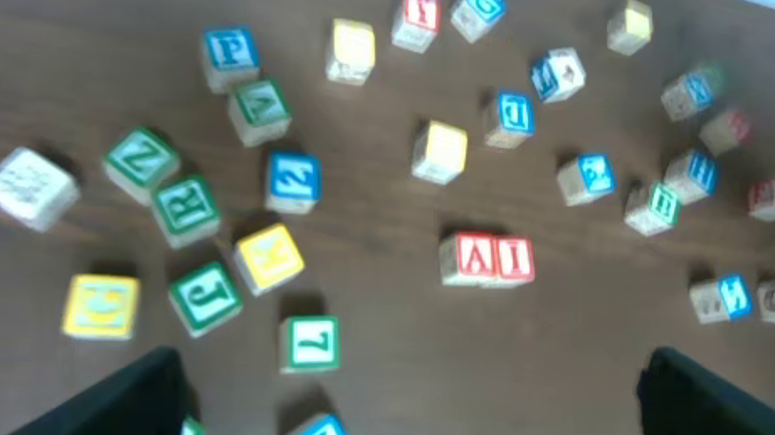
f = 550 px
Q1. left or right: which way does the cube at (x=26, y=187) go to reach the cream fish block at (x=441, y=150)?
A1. Right.

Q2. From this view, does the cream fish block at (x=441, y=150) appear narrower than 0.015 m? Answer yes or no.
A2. No.

